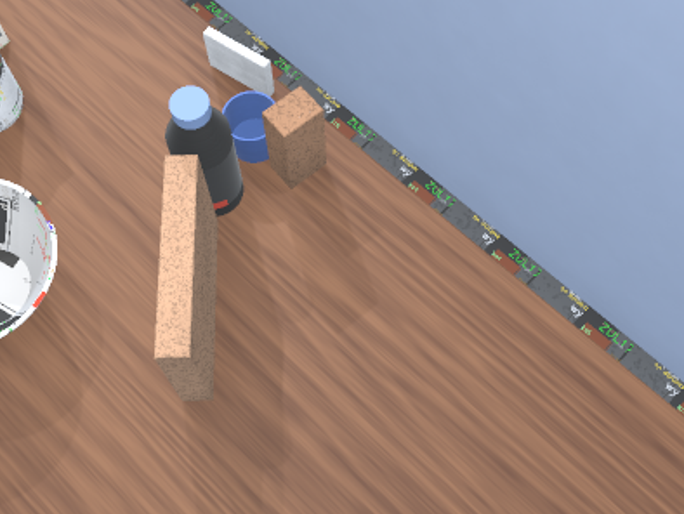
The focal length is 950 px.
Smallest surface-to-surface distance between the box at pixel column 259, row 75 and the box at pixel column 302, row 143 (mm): 57 mm
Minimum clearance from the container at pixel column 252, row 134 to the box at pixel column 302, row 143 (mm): 5 mm
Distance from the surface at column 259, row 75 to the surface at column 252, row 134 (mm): 52 mm
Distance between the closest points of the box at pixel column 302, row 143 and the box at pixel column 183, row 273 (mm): 68 mm
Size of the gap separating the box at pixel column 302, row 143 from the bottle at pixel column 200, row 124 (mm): 28 mm
